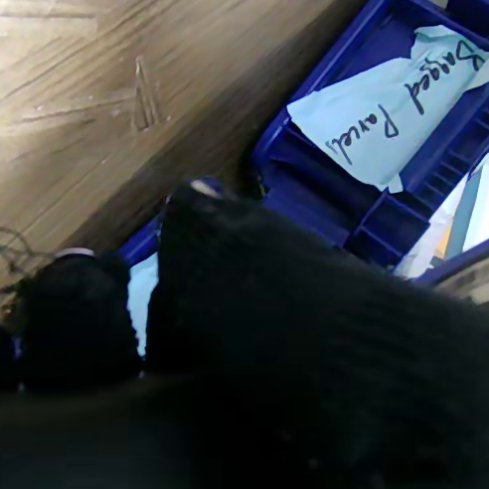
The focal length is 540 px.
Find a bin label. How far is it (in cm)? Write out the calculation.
Location: (399, 108)
Edges: (334, 161), (443, 25)
Span in the image = sqrt((443 - 334)**2 + (161 - 25)**2) = 174 px
Real span ~ 13.1 cm
Depth = focal length * real span / span in the image = 540 * 13.1 / 174 = 40.7 cm
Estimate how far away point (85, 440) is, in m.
0.07
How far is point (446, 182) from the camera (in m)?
0.37
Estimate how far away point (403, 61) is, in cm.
39.5
